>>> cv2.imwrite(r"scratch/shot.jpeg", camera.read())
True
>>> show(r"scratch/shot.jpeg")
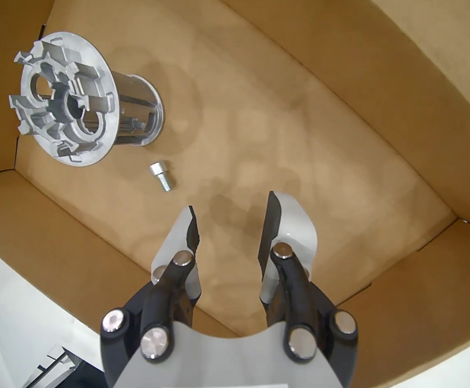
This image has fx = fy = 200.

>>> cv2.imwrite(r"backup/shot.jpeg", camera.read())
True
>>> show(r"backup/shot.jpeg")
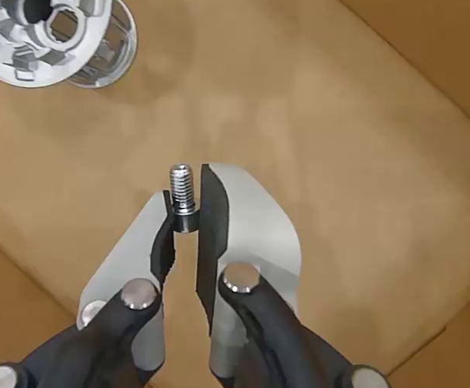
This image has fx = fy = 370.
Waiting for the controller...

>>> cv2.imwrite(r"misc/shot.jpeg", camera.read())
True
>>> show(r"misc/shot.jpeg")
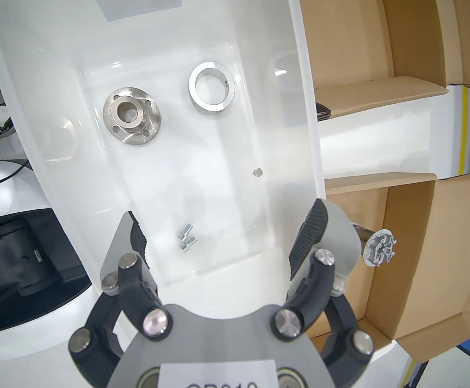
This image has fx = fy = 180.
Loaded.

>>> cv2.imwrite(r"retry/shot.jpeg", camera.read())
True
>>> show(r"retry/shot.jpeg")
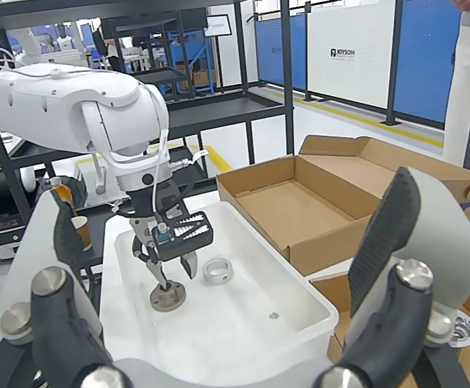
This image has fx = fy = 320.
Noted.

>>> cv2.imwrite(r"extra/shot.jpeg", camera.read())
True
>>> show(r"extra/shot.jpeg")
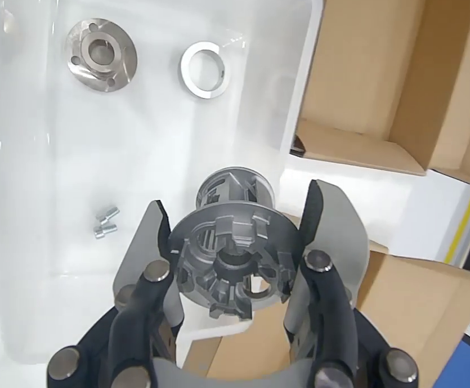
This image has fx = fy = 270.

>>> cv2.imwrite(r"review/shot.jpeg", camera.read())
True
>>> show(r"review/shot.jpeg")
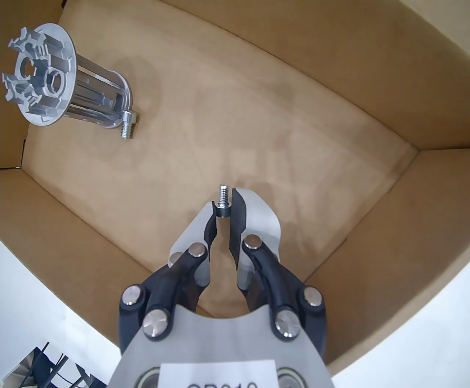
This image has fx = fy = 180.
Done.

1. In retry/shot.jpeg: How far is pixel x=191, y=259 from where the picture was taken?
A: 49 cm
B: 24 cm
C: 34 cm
A
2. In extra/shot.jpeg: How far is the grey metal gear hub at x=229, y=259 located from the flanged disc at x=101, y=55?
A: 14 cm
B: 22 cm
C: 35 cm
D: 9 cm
B
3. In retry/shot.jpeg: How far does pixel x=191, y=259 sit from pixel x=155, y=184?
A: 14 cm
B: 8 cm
A
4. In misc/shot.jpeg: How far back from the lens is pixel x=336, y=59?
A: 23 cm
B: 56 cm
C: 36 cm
A
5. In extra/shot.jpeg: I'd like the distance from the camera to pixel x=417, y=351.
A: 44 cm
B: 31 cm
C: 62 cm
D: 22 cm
A
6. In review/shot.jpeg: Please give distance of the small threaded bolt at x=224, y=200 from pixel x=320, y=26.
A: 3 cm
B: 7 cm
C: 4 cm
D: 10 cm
D
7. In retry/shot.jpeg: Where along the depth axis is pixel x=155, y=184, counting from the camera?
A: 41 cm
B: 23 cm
A
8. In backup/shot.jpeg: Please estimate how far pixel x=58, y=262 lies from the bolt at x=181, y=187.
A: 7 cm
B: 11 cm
B
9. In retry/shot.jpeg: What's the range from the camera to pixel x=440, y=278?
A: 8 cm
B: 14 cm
A
